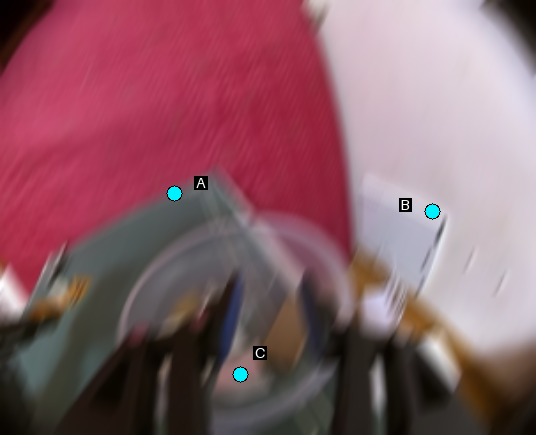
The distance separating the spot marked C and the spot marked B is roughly 67.8 cm.
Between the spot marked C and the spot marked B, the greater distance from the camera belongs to the spot marked B.
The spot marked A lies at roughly 54.9 cm from the camera.
